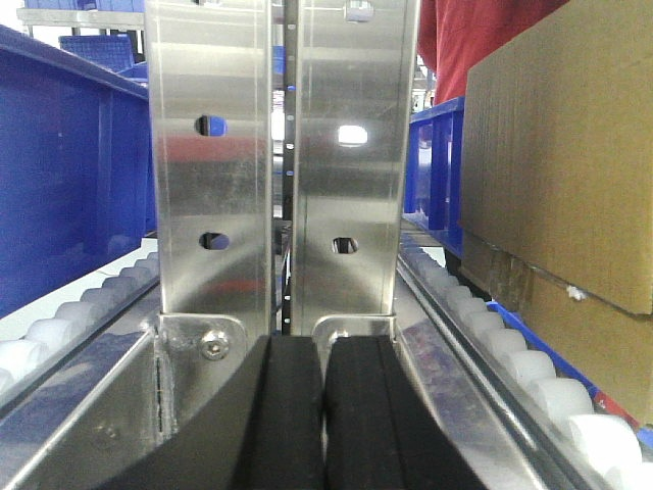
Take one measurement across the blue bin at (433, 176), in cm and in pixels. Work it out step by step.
Physical size ≈ 16.3 cm
Edges: (433, 234), (434, 106)
Size in the image = √((434 - 433)² + (234 - 106)²) = 128 px
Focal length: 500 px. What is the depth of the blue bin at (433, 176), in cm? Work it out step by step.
Distance from the camera = focal length × physical size / size in the image = 500 × 16.3 / 128 = 63.7 cm
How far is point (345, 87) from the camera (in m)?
0.20
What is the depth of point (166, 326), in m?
0.23
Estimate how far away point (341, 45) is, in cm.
20.1
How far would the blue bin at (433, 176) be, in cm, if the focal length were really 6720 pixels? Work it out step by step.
Distance from the camera = focal length × physical size / size in the image = 6720 × 16.3 / 128 = 855.8 cm
